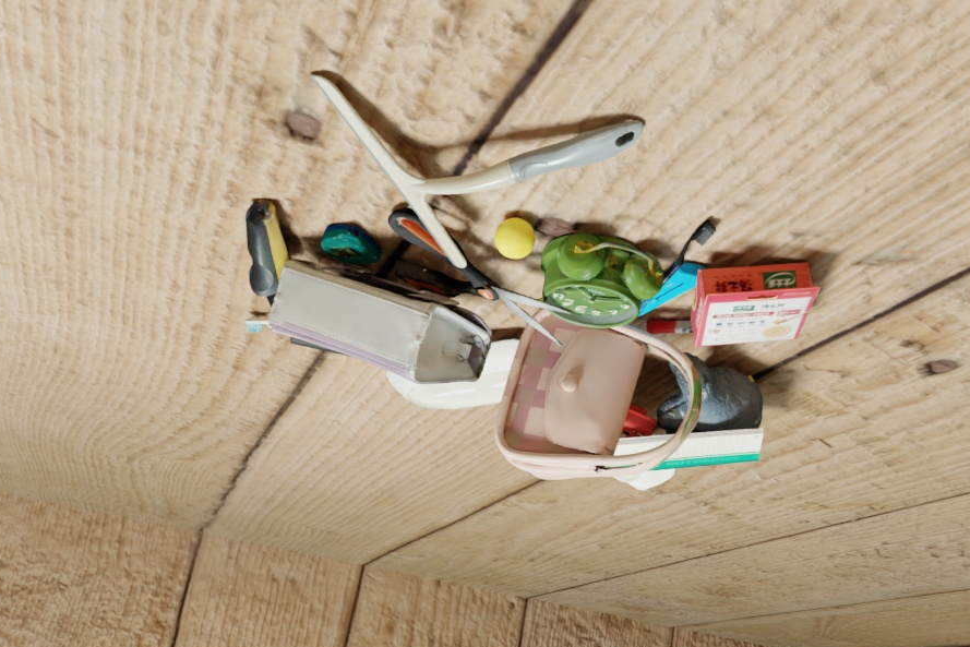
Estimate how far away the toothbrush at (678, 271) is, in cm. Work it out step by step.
Opposite edges: (713, 219), (641, 316)
Real size parallel to the image plane ≈ 12.4 cm
Size in pixels = √((713 − 641)² + (316 − 219)²) = 121 px
Focal length ≈ 1000 px
Distance from the camera = focal length × real size ÷ size in pixels = 1000 × 12.4 ÷ 121 = 102.5 cm
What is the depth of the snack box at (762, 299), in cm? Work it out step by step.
Opposite edges: (692, 305), (816, 297)
Real size parallel to the image plane ≈ 12.7 cm
Size in pixels = √((816 − 692)² + (305 − 297)²) = 124 px
Distance from the camera = focal length × real size ÷ size in pixels = 1000 × 12.7 ÷ 124 = 102.4 cm
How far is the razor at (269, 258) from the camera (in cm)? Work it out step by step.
Opposite edges: (264, 198), (270, 306)
Real size parallel to the image plane ≈ 11.6 cm
Size in pixels = √((270 − 264)² + (306 − 198)²) = 108 px
Distance from the camera = focal length × real size ÷ size in pixels = 1000 × 11.6 ÷ 108 = 107.4 cm
